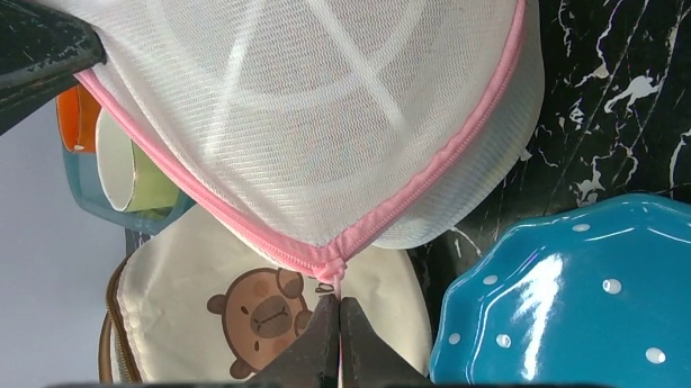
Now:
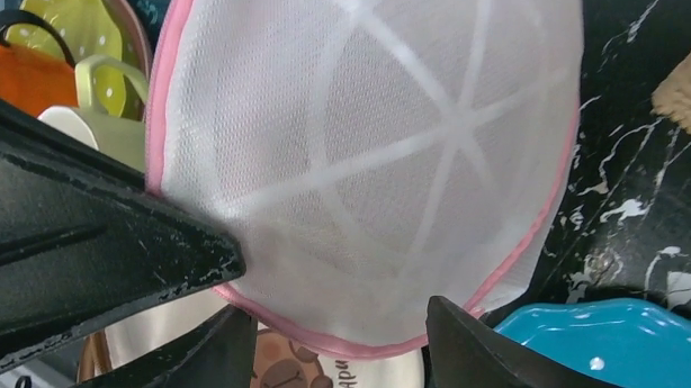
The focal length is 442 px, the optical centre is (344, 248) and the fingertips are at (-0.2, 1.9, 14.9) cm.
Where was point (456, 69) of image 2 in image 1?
out of view
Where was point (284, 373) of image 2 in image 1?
[271, 309]
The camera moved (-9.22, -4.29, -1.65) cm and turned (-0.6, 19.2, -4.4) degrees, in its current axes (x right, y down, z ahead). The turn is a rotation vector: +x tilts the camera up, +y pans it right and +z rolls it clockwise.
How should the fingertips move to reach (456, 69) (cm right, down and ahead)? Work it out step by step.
Same point in image 1: out of view, so can't triangulate
Estimated depth ≈ 13.0 cm
Right of the camera = (x - centre x) · depth / focal length = (456 - 344) · 13.0 / 442 = 3.3 cm
Down from the camera = (y - centre y) · depth / focal length = (69 - 248) · 13.0 / 442 = -5.3 cm
Offset = (right, down, depth) - fingertips = (3.3, -5.3, 13.0) - (-0.2, 1.9, 14.9) = (3.5, -7.2, -1.9) cm
Between the fingers? no
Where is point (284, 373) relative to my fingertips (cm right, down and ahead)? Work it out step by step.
Same point in image 1: (271, 309)
Lens distortion: small
Without the rotation = (271, 309) rotated by (0.6, -19.2, 4.4) degrees = (98, 299)
Disparity in x = 98 - 284 = -186 px
Pixels from centre = 98 - 344 = -246 px
Depth = (focal length · move right - pixels from centre · move ahead) / disparity = (442 · (-9.22) - (-246) · (-1.65)) / (-186) = (-4075.24 - 405.9) / (-186) = -4481.14 / (-186) = 24.1 cm
Right of the camera = (x - centre x) · depth / focal length = (284 - 344) · 24.1 / 442 = -3.3 cm
Down from the camera = (y - centre y) · depth / focal length = (373 - 248) · 24.1 / 442 = 6.8 cm
Offset = (right, down, depth) - fingertips = (-3.3, 6.8, 24.1) - (-0.2, 1.9, 14.9) = (-3.1, 4.9, 9.2) cm
Between the fingers? no
